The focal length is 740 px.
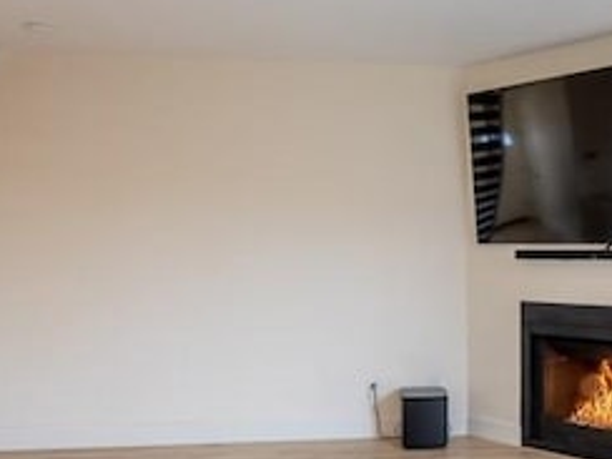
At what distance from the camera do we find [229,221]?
15.8ft

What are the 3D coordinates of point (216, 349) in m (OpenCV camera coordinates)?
(-0.51, 0.75, 4.77)

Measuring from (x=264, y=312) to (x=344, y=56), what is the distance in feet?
5.43

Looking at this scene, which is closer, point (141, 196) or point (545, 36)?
point (545, 36)

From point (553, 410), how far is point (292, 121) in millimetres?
2397

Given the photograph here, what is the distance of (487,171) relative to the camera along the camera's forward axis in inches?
172

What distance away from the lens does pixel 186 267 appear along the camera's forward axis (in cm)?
481

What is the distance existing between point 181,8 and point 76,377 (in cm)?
232

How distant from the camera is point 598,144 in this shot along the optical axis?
12.1 ft

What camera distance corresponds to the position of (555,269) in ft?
13.6

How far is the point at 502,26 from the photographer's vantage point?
3761mm

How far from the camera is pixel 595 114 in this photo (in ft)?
12.2

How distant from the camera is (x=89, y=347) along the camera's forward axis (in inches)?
190

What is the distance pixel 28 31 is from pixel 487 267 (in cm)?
289

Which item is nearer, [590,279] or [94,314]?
[590,279]

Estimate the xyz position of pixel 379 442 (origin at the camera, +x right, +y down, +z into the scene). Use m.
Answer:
(0.47, 1.32, 4.53)

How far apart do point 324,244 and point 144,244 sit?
1091 mm

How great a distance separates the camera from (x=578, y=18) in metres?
3.56

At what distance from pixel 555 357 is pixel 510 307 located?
1.35ft

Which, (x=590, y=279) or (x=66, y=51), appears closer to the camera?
(x=590, y=279)

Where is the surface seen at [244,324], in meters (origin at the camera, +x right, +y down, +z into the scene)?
(-0.35, 0.60, 4.77)
